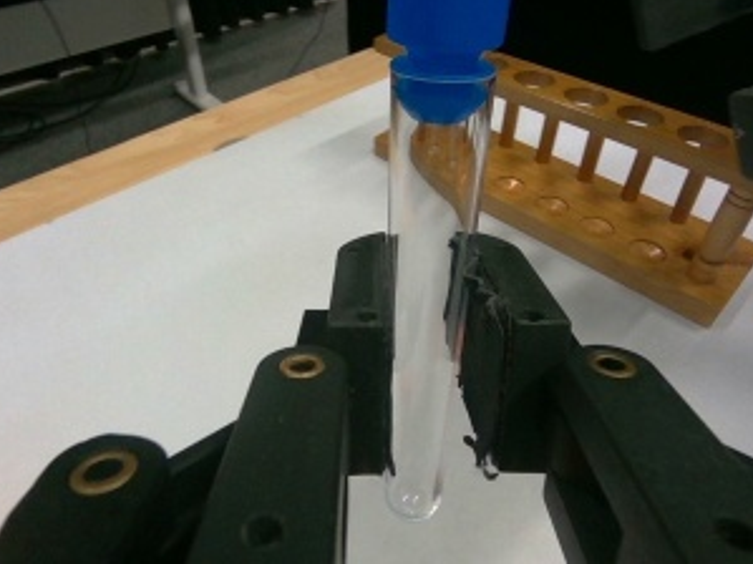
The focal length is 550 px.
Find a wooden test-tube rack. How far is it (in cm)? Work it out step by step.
Pixel: (678, 255)
Endpoints: (574, 255), (654, 104)
Apparent span = sqrt((654 - 574)^2 + (255 - 104)^2) = 171 px
Real span ≈ 8.9 cm
Distance from the camera = focal length * real span / apparent span = 550 * 8.9 / 171 = 28.6 cm
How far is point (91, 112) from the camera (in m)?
1.774
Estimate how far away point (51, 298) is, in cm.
29.6
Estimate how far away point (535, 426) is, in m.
0.079
